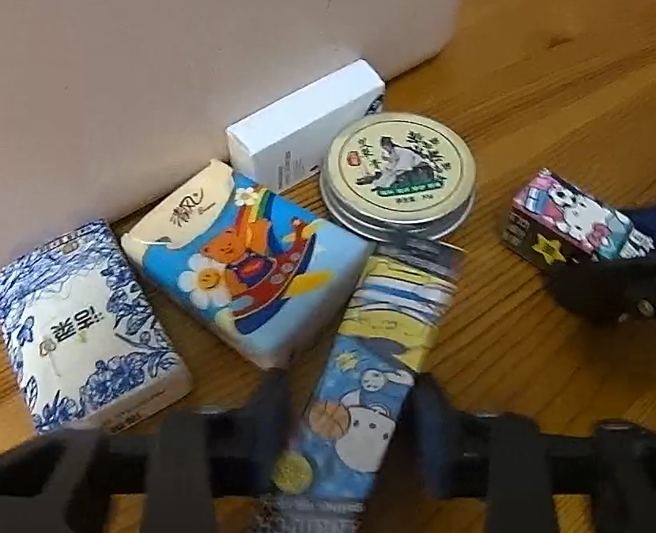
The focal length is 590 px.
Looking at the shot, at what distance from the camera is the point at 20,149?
5.69 inches

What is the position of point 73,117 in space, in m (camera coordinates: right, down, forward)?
(-0.070, -0.040, 0.148)

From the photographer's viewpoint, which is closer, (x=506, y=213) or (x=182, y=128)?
(x=182, y=128)

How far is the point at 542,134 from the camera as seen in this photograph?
0.24m

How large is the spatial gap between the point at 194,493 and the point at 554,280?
0.14 m

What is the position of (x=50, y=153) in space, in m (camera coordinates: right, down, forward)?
(-0.079, -0.032, 0.153)

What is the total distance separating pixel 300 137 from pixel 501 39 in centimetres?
14.8

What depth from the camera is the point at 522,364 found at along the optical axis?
178mm

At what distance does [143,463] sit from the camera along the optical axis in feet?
0.31

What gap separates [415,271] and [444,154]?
0.06m

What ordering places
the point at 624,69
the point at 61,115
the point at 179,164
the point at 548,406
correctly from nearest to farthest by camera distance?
1. the point at 61,115
2. the point at 548,406
3. the point at 179,164
4. the point at 624,69

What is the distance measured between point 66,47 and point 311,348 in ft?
0.36

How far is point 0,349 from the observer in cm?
17.7

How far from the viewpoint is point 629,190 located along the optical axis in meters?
0.22

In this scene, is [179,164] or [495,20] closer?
[179,164]

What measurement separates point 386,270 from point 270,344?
3.7cm

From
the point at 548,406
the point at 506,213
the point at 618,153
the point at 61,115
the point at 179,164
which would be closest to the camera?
the point at 61,115

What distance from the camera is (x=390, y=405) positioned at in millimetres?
138

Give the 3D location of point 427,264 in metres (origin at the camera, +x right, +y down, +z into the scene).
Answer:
(0.027, 0.000, 0.159)

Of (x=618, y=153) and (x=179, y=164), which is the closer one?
(x=179, y=164)

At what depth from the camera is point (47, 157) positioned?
15.3cm

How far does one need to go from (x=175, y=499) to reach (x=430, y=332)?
3.49 inches

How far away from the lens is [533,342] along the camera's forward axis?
182mm
